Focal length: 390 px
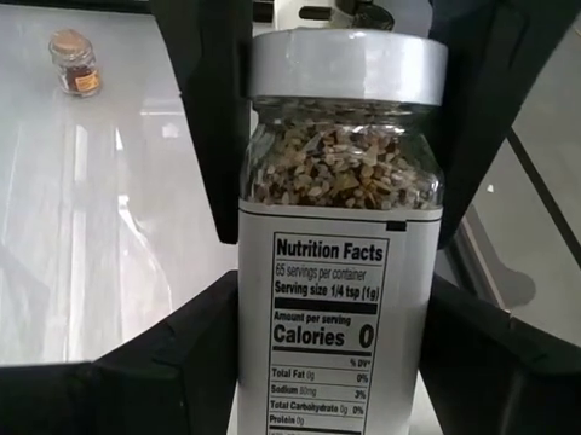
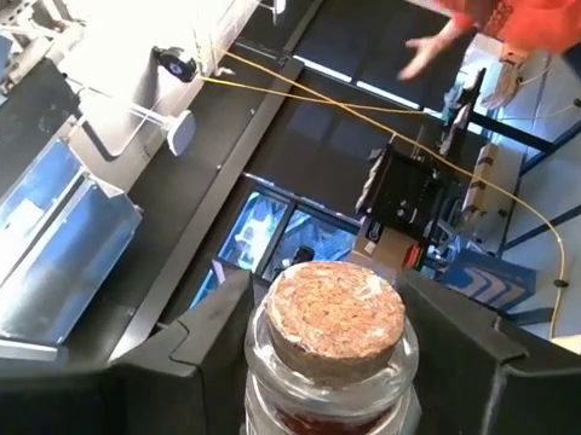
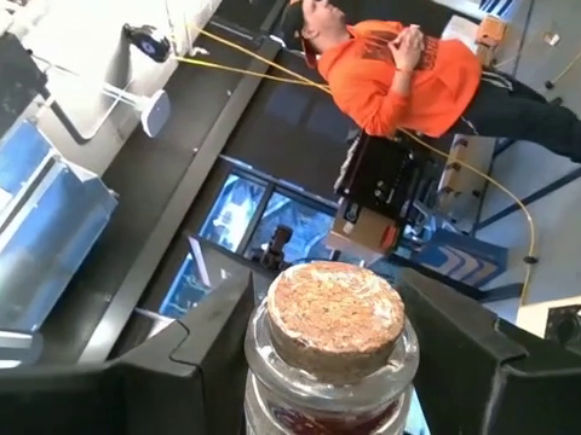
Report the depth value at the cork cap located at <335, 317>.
Seen from the camera, the cork cap located at <335, 317> lies at a depth of 8.7 cm.
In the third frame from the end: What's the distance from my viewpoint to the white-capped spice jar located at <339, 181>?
As far as I can tell, the white-capped spice jar located at <339, 181> is 7.8 cm from the camera.
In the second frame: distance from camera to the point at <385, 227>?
The distance from the camera to the point at <385, 227> is 238.6 cm.
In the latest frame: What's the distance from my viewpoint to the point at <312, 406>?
As far as I can tell, the point at <312, 406> is 8.1 cm from the camera.
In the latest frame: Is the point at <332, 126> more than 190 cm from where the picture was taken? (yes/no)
Yes.
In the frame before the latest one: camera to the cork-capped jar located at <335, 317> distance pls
The cork-capped jar located at <335, 317> has a depth from the camera of 8.9 cm.
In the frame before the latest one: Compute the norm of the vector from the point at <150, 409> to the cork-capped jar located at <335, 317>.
In the real scene, the point at <150, 409> and the cork-capped jar located at <335, 317> are separated by 5.3 cm, point to point.
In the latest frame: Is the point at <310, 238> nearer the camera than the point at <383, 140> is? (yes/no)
No.
